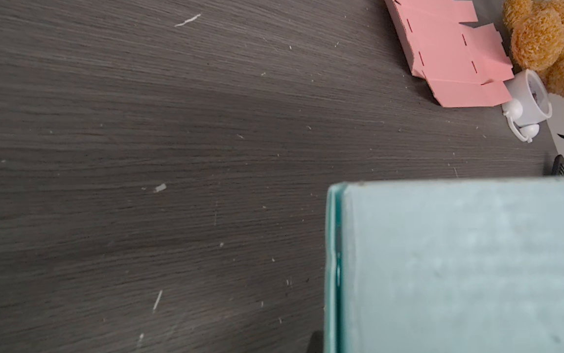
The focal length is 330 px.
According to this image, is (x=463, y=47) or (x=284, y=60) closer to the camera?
(x=284, y=60)

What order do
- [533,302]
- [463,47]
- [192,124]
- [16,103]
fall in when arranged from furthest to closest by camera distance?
[463,47] > [192,124] > [16,103] > [533,302]

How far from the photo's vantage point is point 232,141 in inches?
9.31

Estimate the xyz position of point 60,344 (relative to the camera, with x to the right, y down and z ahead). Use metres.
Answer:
(-0.096, 0.070, 0.170)

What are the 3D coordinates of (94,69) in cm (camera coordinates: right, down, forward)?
(-10.4, -5.8, 20.8)

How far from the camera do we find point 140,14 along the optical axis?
0.754 feet

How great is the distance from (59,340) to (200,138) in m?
0.117

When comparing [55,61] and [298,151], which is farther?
[298,151]

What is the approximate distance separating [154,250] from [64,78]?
10.0 cm

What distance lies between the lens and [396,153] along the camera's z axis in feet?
1.039

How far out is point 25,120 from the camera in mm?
187

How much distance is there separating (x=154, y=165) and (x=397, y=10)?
31.3 cm

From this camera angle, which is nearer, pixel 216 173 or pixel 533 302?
pixel 533 302

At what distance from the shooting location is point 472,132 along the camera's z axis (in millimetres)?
405

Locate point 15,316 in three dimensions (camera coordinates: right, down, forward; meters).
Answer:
(-0.111, 0.056, 0.166)

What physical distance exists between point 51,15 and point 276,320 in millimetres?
210

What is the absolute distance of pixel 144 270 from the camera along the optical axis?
19.2 cm

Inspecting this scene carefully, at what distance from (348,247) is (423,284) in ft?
0.051

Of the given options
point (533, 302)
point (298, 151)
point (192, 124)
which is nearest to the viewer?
point (533, 302)

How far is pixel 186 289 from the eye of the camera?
199 mm

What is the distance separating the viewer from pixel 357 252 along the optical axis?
6.4cm

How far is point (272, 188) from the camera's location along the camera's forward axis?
0.791ft

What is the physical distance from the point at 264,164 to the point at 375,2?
258mm
